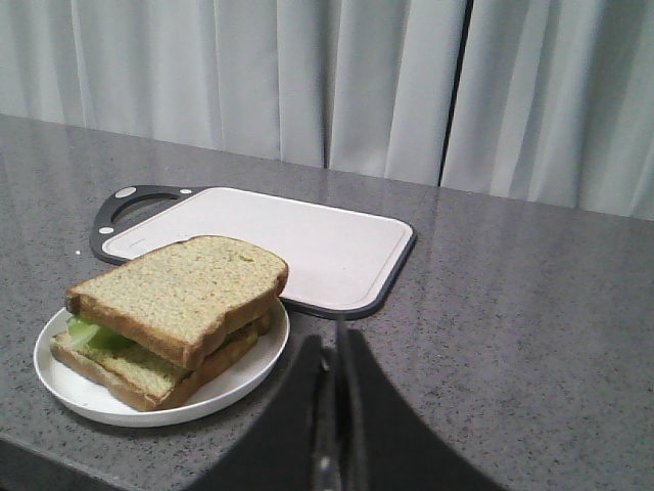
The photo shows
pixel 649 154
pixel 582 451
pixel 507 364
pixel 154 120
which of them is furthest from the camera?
pixel 154 120

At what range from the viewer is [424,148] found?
2.610ft

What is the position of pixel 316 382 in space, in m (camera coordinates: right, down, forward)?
(-0.001, 0.026, 0.089)

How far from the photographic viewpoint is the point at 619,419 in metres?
0.357

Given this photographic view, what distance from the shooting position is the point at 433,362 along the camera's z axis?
0.403 m

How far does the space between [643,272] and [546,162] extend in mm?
224

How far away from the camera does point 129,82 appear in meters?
0.944

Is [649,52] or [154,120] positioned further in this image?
[154,120]

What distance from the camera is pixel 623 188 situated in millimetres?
722

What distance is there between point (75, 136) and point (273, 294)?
0.753 metres

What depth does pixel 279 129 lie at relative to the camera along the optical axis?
0.870 meters

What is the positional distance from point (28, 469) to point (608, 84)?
0.758 meters

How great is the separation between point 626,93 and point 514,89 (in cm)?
14.2

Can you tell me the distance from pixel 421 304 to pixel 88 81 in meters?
0.814

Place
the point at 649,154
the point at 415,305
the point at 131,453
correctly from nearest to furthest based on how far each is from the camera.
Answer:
1. the point at 131,453
2. the point at 415,305
3. the point at 649,154

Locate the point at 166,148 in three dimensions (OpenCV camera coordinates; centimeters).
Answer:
(-28.7, -15.4, 91.7)

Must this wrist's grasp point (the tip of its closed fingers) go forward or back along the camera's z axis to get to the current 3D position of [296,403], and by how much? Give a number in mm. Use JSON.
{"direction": "back", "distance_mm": 34}

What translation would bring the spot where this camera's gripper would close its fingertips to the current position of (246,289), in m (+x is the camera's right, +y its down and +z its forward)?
(-0.060, 0.009, 0.252)

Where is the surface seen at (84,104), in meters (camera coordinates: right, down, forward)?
(-0.470, -0.253, 0.996)

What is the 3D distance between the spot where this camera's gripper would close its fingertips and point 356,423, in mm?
40

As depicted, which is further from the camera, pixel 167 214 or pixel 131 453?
pixel 167 214

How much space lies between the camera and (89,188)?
71.2 cm

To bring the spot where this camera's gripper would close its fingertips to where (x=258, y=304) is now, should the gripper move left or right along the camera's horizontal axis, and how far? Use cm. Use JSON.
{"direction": "left", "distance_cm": 5.1}

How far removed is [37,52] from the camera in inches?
39.02

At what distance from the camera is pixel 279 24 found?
0.788 m

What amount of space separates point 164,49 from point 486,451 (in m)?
0.830

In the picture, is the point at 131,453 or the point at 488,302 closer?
the point at 131,453
